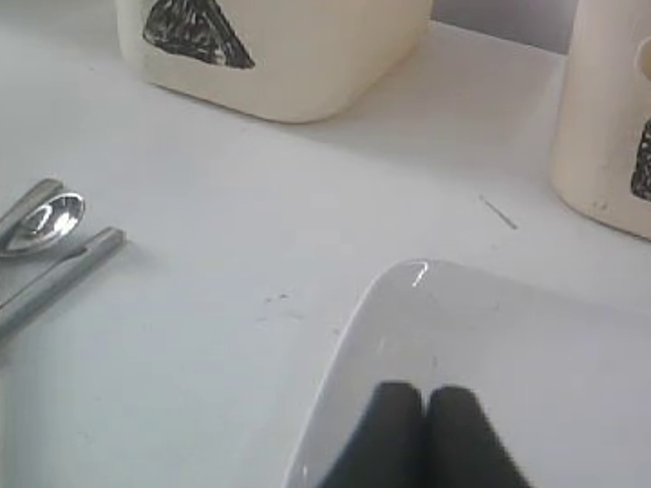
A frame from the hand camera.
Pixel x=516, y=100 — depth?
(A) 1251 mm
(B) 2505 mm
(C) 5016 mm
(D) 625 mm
(D)
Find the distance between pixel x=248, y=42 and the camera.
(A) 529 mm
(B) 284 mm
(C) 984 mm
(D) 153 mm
(A)
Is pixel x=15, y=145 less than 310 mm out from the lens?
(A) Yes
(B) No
(B)
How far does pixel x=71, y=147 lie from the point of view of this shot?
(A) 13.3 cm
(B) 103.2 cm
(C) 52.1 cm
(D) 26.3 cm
(C)
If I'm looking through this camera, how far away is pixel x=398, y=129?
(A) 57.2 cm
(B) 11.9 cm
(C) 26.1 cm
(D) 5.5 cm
(A)
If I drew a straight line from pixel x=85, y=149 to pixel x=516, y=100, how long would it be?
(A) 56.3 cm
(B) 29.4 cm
(B)
